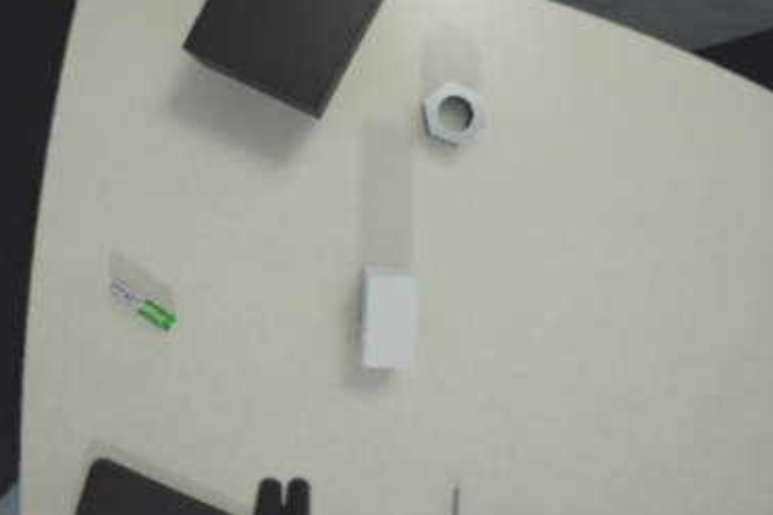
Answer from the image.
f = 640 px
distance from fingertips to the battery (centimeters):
24.1
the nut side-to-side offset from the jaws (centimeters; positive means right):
9.0
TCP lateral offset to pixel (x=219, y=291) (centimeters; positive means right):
-5.3
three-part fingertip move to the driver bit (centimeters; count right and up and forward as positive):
(9.8, -14.0, 22.0)
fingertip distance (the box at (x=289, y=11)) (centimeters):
23.1
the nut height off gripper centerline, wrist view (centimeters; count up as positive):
11.5
